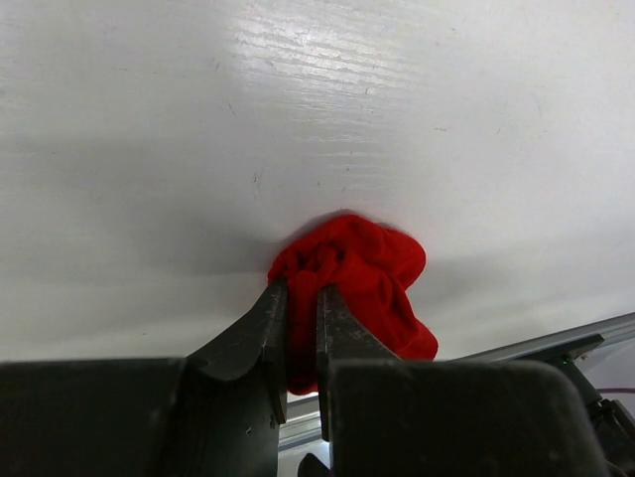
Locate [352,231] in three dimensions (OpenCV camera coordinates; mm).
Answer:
(12, -5, 144)

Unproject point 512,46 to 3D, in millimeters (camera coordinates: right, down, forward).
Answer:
(58, -60, 116)

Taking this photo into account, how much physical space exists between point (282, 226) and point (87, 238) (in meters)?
0.060

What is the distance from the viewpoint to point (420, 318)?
0.244 m

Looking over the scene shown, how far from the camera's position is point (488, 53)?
11.4cm

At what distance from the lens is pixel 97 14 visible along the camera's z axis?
7.4cm

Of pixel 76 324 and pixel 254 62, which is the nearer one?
pixel 254 62

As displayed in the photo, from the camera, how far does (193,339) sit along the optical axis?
16.8 cm

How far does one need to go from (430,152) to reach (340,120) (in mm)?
40

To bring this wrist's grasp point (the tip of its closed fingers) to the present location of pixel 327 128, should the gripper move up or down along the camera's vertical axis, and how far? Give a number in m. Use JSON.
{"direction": "up", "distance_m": 0.050}

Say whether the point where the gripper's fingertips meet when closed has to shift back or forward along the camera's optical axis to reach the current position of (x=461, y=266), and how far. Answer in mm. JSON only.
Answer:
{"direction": "forward", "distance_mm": 62}

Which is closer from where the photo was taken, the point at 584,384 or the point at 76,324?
the point at 76,324

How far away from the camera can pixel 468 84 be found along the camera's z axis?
0.120m

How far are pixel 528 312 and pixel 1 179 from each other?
34.4 cm

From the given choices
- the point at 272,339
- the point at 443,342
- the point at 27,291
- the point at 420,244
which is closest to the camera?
the point at 272,339

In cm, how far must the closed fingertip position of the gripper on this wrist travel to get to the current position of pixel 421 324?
5.5

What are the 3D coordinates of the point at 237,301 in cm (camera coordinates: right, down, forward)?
(-3.4, 2.4, 16.0)

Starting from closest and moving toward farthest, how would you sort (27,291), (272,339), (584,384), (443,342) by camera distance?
(272,339) < (27,291) < (443,342) < (584,384)

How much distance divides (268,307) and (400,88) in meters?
0.074

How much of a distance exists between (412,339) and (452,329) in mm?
141

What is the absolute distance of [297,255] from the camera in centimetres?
14.3

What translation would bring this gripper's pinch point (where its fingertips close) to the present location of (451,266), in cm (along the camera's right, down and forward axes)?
(7.6, -0.4, 5.8)

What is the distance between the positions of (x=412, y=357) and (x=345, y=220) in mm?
66

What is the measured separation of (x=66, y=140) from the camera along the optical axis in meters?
0.089

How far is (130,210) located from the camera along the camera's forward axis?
0.109m

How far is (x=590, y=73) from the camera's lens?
0.447ft

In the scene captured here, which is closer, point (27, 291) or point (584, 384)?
point (27, 291)
